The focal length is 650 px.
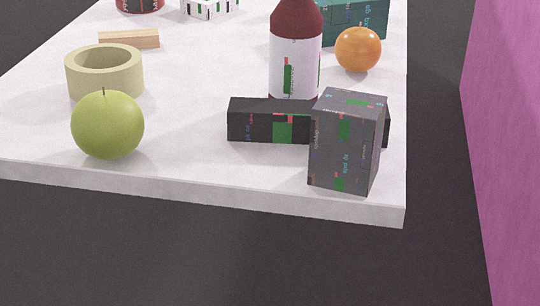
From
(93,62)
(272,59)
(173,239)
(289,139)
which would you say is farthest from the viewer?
(173,239)

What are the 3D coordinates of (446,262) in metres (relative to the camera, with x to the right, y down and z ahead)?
(0.467, 0.289, 1.707)

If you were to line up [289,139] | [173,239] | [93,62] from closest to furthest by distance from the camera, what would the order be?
1. [289,139]
2. [93,62]
3. [173,239]

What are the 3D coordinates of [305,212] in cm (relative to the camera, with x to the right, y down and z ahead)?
(3.8, 6.4, 69.8)

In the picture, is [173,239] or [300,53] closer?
[300,53]

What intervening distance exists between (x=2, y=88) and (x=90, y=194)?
1085mm

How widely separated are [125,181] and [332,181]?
23.0 centimetres

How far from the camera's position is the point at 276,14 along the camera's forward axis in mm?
799

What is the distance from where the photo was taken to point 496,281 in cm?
156.4

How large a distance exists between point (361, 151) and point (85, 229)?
130.6 cm

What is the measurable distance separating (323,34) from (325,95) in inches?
14.49

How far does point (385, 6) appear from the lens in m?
1.041

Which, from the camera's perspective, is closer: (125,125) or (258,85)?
(125,125)

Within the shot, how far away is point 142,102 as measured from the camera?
86.3 centimetres

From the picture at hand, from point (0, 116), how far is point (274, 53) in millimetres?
357

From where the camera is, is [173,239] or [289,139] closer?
[289,139]

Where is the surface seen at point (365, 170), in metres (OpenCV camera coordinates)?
(0.099, 0.018, 0.668)

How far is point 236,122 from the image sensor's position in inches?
30.08

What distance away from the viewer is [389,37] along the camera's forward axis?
3.550ft

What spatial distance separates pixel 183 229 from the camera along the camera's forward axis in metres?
1.803

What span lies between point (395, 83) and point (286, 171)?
11.29 inches

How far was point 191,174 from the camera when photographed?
0.716 meters

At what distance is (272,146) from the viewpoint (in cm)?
77.0
